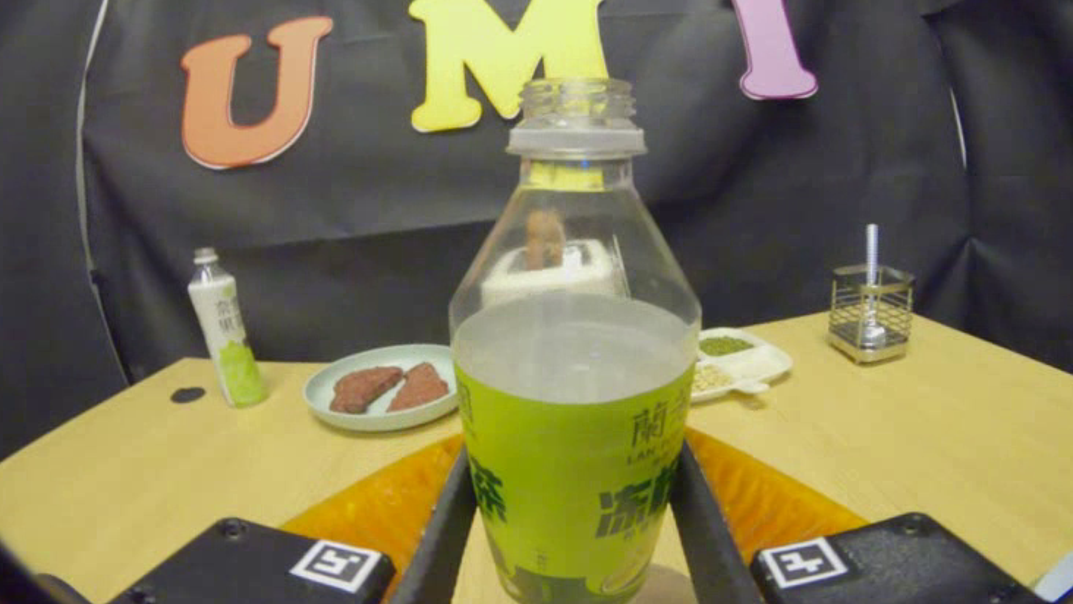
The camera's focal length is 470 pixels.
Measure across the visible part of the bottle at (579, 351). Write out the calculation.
True size ~ 5.5 cm
Opposite edges: (452, 351), (695, 351)
Size in pixels = 695 - 452 = 243 px
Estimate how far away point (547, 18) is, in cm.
63.6
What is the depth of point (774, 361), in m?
0.440
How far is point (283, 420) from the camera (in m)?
0.395
